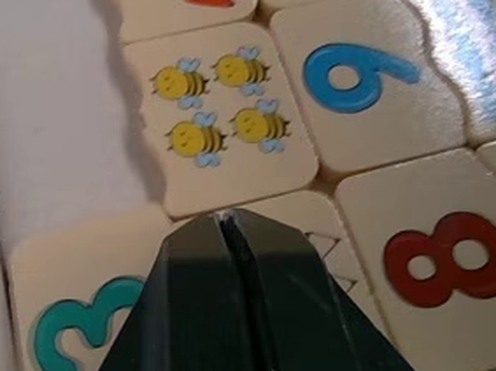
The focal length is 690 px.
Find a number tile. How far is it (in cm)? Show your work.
Pixel: (468, 307)
Edge pixels: (413, 162), (494, 367)
Apparent size = sqrt((494 - 413)^2 + (367 - 162)^2) = 220 px
True size ≈ 3.5 cm
Depth = focal length * true size / apparent size = 690 * 3.5 / 220 = 11.0 cm
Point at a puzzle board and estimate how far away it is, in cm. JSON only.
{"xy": [32, 93], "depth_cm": 12.8}
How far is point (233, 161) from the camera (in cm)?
12.0
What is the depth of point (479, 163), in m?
0.12
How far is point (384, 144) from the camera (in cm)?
12.1
